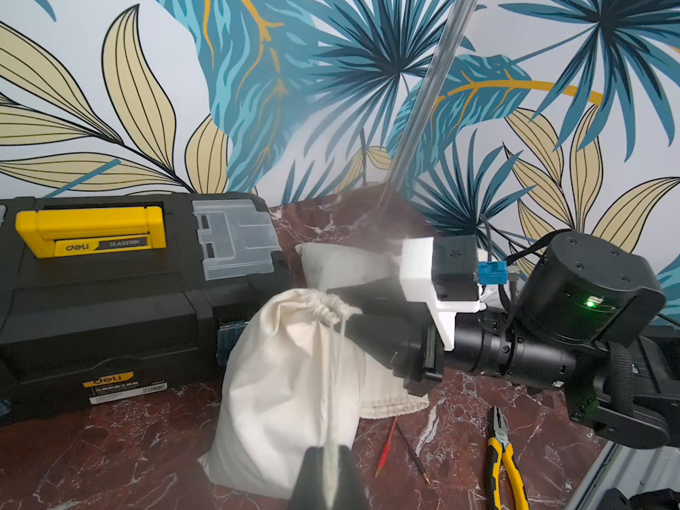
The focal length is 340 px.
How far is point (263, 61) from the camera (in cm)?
56.4
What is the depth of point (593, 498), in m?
0.515
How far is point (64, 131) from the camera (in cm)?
46.1
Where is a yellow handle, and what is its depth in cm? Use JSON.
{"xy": [514, 477], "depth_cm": 49.3}
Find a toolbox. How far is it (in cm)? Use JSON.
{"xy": [24, 308], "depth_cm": 31.0}
